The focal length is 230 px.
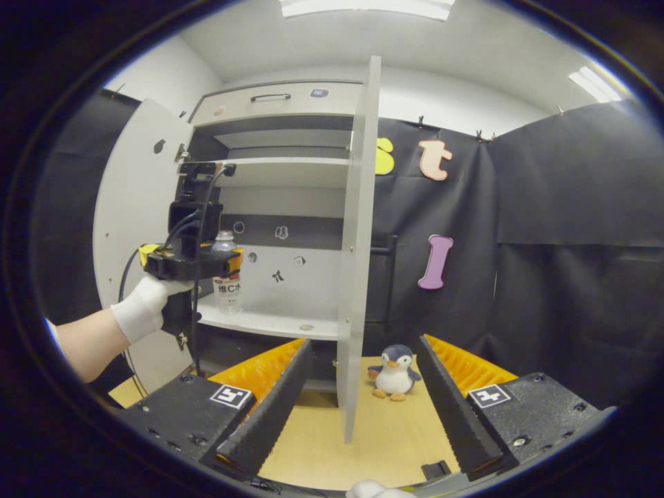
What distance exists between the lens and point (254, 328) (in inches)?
20.06

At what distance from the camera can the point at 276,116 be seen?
1.534 ft

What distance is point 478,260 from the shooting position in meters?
0.977

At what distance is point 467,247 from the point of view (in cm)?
98.9

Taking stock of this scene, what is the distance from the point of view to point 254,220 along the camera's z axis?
0.750 m

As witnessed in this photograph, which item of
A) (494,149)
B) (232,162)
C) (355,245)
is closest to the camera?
(355,245)

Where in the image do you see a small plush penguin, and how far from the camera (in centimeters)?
(394, 373), 62.7 centimeters

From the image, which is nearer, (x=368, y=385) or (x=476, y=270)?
(x=368, y=385)

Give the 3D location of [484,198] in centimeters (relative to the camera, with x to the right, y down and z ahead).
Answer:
(81.0, -31.7, 95.8)

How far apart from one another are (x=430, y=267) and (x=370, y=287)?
323 millimetres

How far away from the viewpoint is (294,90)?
0.451 metres

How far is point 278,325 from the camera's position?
0.549 m

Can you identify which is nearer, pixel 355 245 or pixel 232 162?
pixel 355 245

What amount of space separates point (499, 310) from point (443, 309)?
343mm

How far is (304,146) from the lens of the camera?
70.6 cm

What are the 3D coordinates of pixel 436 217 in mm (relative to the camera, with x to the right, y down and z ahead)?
(519, -183, 1008)

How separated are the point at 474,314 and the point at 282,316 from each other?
1.008 m

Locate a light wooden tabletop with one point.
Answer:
(360, 443)

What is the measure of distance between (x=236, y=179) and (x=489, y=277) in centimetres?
126.8
